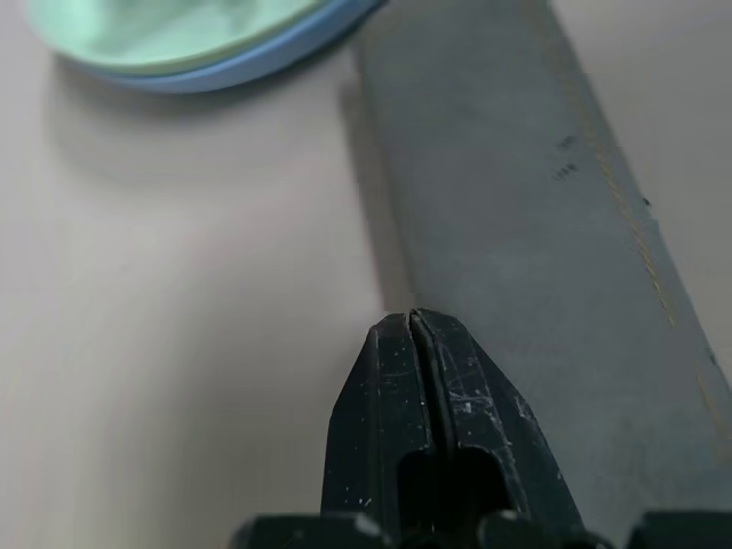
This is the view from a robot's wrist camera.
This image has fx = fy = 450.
Which is the far one, pixel <454, 24> or the grey case located at <548, 230>?
pixel <454, 24>
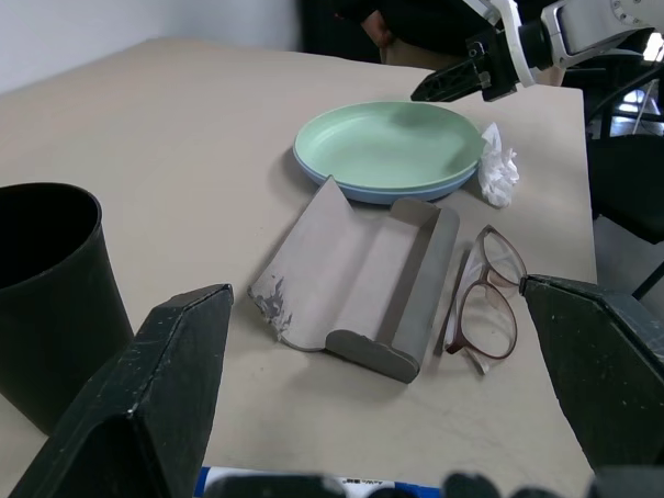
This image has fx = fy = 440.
Which is the far one, pixel <464, 391> or the light blue plate located at <356, 191>?
the light blue plate located at <356, 191>
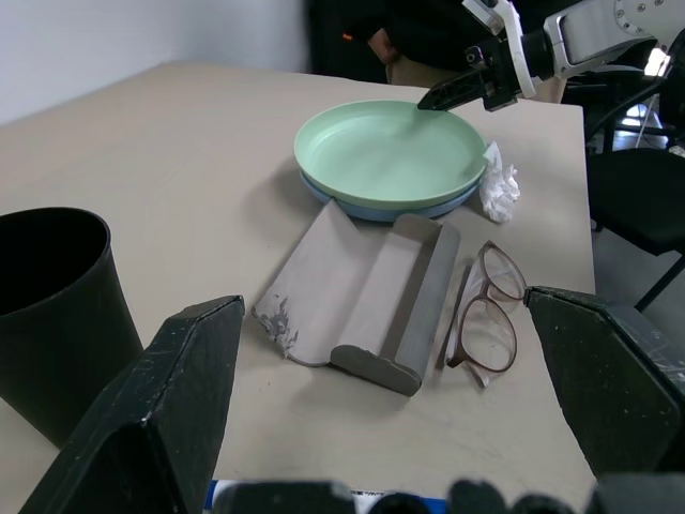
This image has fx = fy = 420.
Which is the far one, pixel <364, 436> or the grey case located at <364, 290>?
the grey case located at <364, 290>
